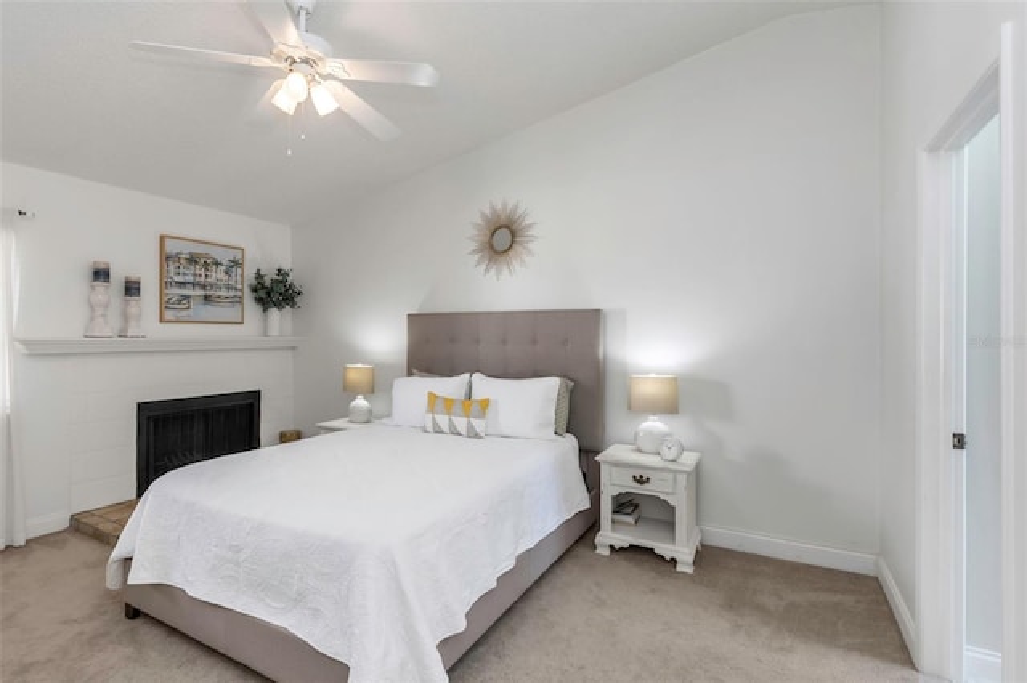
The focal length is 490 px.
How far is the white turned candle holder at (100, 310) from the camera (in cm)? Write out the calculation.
Opposite edges: (100, 282), (98, 337)
True span: about 38.6 cm
Span in the image = sqrt((100 - 98)^2 + (337 - 282)^2) = 55 px
Distance from the camera = focal length * true span / span in the image = 490 * 38.6 / 55 = 343.9 cm
